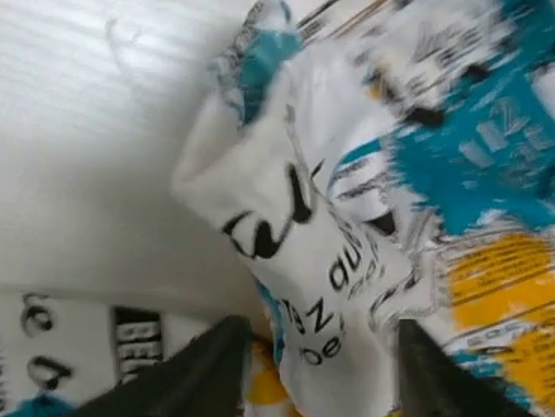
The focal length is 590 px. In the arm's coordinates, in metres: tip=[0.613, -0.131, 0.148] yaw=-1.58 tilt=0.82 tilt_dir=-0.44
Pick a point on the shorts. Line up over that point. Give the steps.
Shorts: at (321, 274)
Going straight down, the gripper lands at: (217, 261)
Offset right in the picture ≈ 0.022 m
Offset up in the picture ≈ 0.003 m
Picture right, in the arm's axes = (cos(yaw), sin(yaw)) = (cos(-1.58), sin(-1.58)) = (-0.009, -1.000)
Picture up, in the arm's axes = (-sin(yaw), cos(yaw)) = (1.000, -0.009)
Move = offset right * picture right + offset up * picture up = 0.022 * (-0.009, -1.000) + 0.003 * (1.000, -0.009) = (0.003, -0.022) m
New position = tip + move = (0.613, -0.131) + (0.003, -0.022) = (0.616, -0.153) m
Distance to move = sqrt(0.003^2 + (-0.022)^2) = 0.022 m
Lined up already (within 0.02 m)? 0.022 >= 0.02, so no
